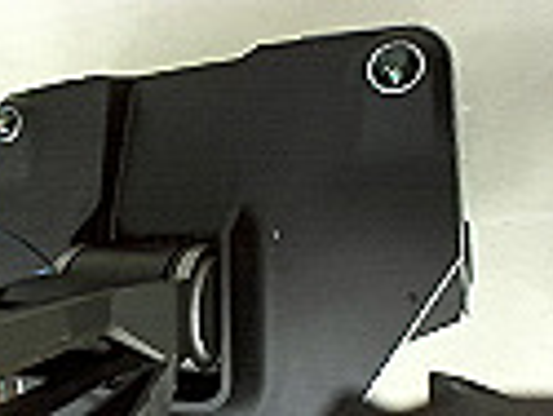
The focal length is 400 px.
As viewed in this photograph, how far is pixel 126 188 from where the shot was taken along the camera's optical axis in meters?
0.536

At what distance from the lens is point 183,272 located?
1.200ft

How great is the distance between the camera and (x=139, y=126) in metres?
0.554

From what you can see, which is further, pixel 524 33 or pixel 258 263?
pixel 524 33

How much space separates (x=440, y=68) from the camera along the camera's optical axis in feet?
1.374

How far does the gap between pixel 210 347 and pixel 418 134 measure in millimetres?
295

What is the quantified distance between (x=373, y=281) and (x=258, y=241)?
12.3 cm

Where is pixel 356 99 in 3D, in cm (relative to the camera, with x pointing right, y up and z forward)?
(8.3, 11.5, 43.3)

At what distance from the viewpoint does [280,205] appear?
43.2 cm

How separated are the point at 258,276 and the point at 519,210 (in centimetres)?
43.8

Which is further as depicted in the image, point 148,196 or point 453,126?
point 148,196

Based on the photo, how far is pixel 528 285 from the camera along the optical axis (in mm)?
624

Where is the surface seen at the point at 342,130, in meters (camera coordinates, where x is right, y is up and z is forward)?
(0.069, 0.082, 0.433)

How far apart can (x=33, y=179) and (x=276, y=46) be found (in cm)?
38.6

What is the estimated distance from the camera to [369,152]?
0.426 meters

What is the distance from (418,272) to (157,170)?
0.342m

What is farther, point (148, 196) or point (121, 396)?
point (148, 196)

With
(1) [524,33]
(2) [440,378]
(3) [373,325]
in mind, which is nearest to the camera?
(2) [440,378]

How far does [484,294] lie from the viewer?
0.636 m

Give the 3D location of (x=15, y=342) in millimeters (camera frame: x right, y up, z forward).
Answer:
(-149, -78, 216)

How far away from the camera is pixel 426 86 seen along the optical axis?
1.376 feet

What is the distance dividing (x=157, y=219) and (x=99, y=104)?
182 millimetres

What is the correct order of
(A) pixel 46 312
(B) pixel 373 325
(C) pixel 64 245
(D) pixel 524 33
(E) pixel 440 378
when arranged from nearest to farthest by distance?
(E) pixel 440 378 < (A) pixel 46 312 < (B) pixel 373 325 < (C) pixel 64 245 < (D) pixel 524 33
